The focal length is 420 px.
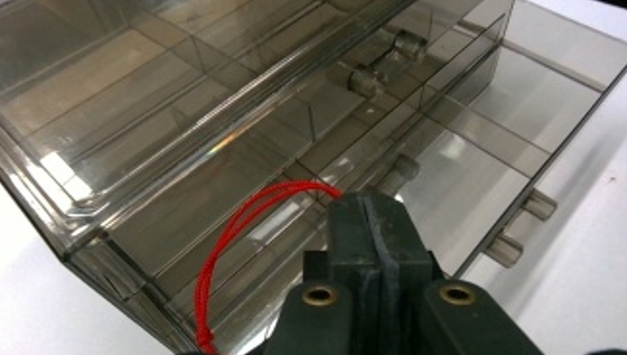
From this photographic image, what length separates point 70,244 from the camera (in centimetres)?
9.9

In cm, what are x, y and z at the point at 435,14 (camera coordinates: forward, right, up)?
(17.5, 5.0, 6.7)

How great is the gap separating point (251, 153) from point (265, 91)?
1.9cm

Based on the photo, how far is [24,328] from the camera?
199 mm

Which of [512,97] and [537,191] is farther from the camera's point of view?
[512,97]

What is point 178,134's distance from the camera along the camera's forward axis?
0.402 feet

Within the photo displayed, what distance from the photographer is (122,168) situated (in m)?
0.114

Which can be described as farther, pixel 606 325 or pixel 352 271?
pixel 606 325

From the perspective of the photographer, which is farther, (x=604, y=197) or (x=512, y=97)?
(x=512, y=97)

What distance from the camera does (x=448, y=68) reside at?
21.3cm

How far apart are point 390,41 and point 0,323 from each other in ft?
0.724

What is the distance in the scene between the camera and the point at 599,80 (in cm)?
20.9

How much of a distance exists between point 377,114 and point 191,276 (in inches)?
3.94

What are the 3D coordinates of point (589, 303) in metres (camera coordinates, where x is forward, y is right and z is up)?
(0.182, 0.125, -0.057)

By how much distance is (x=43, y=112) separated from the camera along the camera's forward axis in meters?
0.135

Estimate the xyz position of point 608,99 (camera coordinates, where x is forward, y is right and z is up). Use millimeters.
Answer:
(259, 186, 49)

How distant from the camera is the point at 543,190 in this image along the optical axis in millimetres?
222

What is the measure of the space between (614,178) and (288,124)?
0.192 meters

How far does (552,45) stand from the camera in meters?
0.221

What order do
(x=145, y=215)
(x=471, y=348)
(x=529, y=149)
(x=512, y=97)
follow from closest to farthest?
(x=471, y=348) < (x=145, y=215) < (x=529, y=149) < (x=512, y=97)

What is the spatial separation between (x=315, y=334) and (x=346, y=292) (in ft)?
0.041

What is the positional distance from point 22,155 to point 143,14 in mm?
86

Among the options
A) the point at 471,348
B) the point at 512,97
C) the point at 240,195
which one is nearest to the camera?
the point at 471,348
